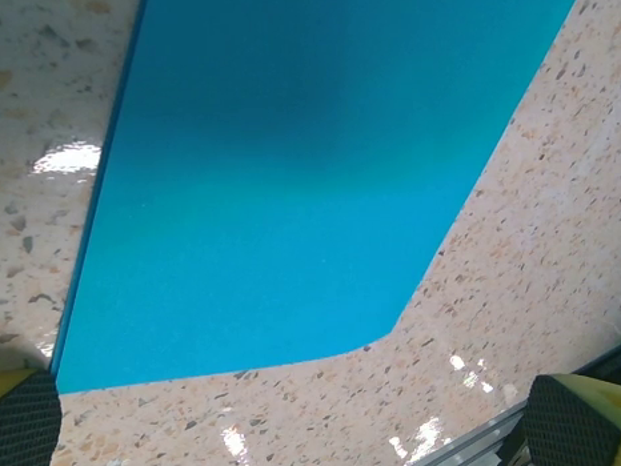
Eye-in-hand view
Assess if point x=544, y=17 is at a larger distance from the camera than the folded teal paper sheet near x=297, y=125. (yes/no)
yes
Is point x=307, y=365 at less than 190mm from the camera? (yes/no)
yes
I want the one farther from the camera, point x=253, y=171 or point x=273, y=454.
point x=273, y=454
